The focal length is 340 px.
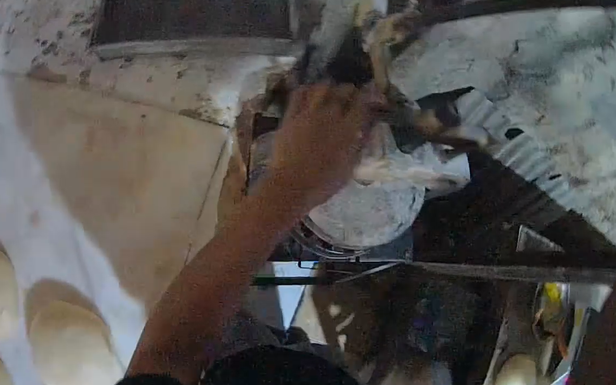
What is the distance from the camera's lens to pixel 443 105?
1.314 meters

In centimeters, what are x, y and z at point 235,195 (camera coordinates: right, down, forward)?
(-13.0, 0.4, 58.9)

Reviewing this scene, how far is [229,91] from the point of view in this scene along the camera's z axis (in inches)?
24.15

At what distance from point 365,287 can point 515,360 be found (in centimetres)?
71.1

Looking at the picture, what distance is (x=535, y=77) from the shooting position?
956mm

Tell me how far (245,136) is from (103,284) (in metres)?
0.371

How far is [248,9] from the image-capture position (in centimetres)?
61.8

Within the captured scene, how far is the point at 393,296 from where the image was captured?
1.268 meters

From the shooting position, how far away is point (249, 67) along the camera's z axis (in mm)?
627

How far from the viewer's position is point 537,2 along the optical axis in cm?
71.4

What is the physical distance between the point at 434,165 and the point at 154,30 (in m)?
0.611

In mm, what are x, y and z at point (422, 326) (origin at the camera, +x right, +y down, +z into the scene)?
(445, 500, 1150)

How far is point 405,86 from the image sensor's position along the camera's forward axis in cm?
133.6

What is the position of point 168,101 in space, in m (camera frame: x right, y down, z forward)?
(-0.265, -0.182, 0.589)

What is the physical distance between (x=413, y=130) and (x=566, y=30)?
84.3cm

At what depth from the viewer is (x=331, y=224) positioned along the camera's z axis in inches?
24.40

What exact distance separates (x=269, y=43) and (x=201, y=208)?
0.354 meters
